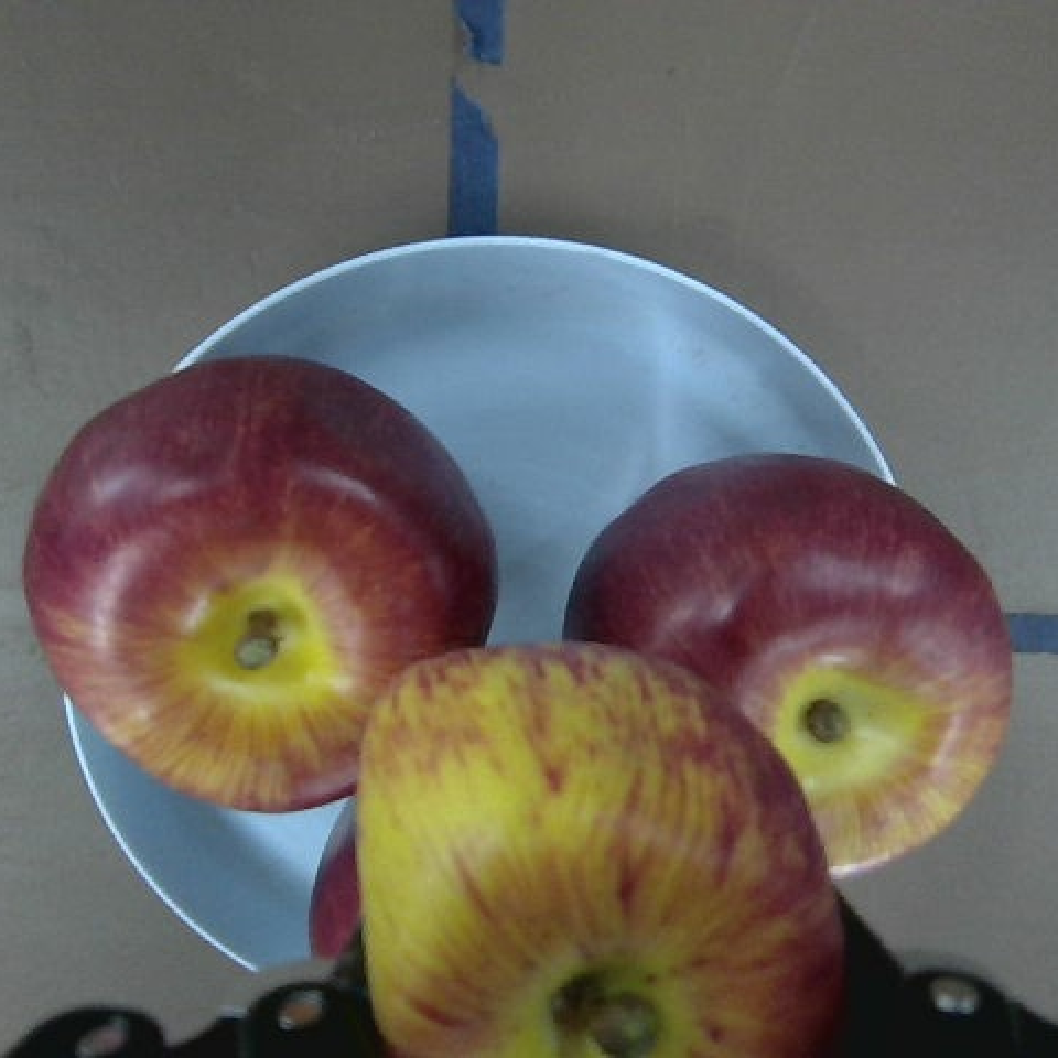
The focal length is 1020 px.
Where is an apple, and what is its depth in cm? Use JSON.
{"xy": [258, 538], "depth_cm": 15.3}
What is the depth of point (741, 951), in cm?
10.5
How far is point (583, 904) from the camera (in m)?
0.103
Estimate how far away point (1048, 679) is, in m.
0.245
